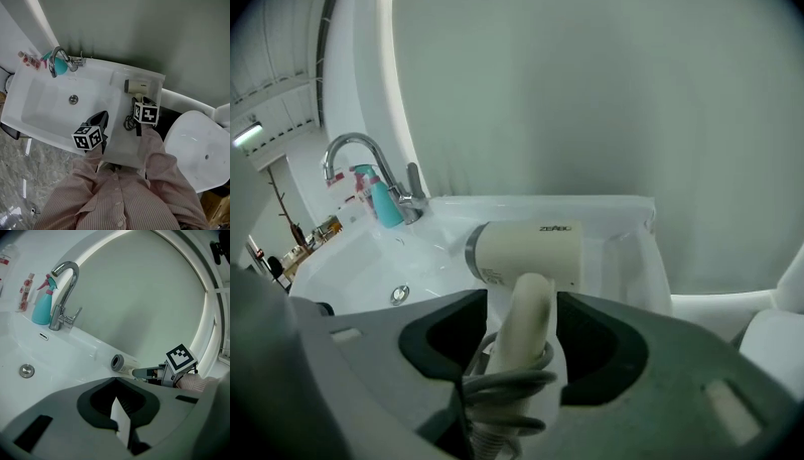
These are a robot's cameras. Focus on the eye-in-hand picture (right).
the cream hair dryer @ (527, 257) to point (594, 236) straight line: 0.143 meters
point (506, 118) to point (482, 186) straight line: 0.211 meters
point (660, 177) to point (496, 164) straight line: 0.385 meters
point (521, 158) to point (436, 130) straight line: 0.326 meters
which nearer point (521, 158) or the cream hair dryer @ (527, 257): the cream hair dryer @ (527, 257)
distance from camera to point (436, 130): 0.412 meters
